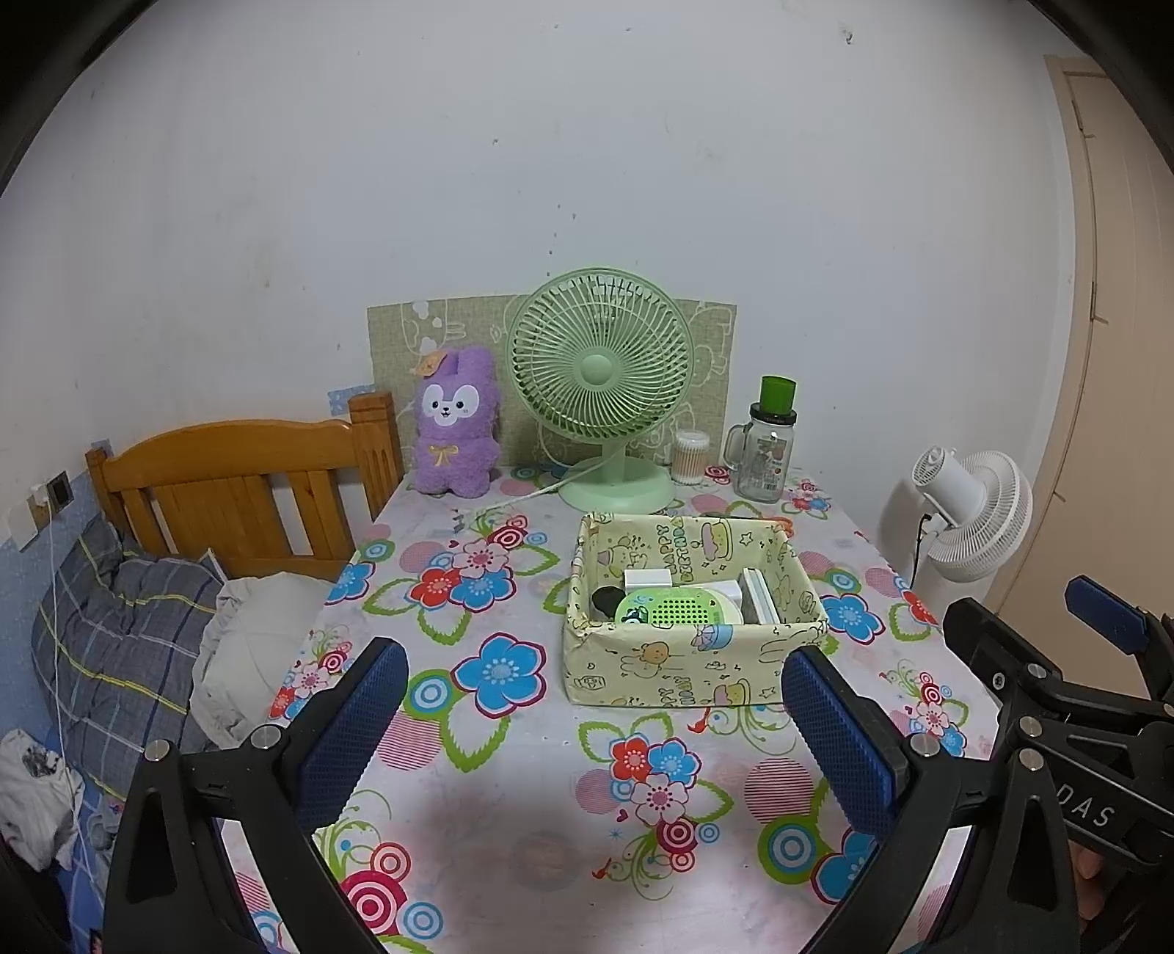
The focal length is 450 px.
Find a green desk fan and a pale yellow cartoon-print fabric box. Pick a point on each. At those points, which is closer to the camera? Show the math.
Green desk fan: at (601, 349), depth ≈ 46.4 cm
Pale yellow cartoon-print fabric box: at (613, 664), depth ≈ 31.3 cm
Compare the depths: 31.3 < 46.4
Closer to the camera: pale yellow cartoon-print fabric box
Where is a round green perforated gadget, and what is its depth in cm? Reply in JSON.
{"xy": [662, 604], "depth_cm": 36.9}
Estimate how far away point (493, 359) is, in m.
0.65
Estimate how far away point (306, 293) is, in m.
0.57
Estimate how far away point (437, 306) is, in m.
0.62
